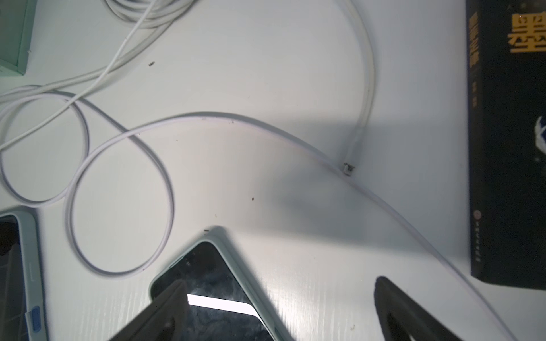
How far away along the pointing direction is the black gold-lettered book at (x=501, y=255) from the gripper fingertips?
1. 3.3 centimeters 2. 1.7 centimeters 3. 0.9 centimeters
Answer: 1
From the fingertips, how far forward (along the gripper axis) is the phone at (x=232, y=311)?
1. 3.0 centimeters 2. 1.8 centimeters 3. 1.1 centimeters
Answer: 1
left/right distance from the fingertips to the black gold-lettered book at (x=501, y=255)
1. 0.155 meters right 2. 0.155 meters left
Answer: 1
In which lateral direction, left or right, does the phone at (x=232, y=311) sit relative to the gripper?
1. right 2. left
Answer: 2
